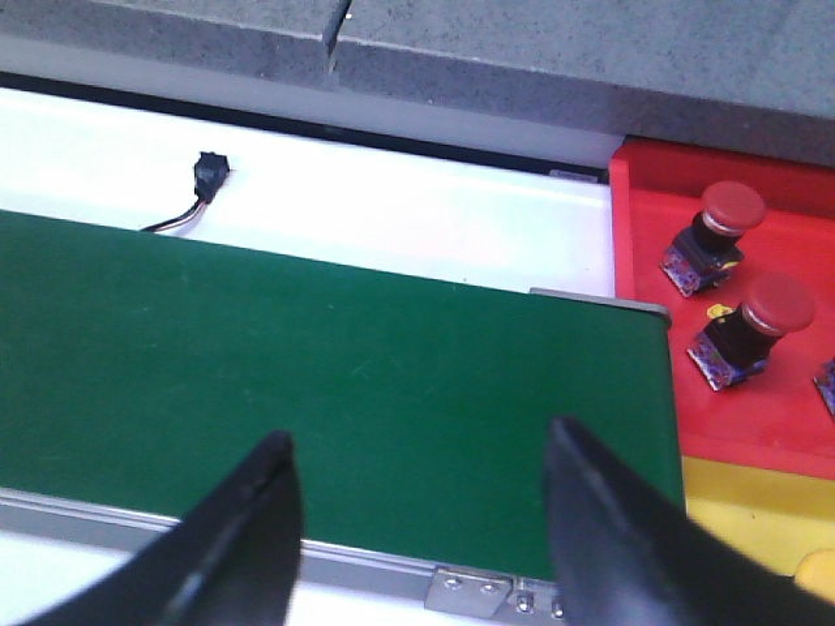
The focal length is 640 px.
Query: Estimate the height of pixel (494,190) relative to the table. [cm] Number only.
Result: 0.0
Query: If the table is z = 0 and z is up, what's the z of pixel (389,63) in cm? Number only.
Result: 8.3
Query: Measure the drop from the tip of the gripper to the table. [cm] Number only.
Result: 23.9
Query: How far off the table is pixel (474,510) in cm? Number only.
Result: 6.9
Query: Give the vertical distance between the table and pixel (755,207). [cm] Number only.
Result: 7.9
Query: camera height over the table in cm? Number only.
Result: 35.2
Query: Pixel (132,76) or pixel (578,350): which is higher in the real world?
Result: pixel (578,350)
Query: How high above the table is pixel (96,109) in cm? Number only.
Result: 0.0
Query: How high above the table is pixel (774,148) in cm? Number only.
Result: 6.4
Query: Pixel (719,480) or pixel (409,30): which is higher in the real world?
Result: pixel (409,30)
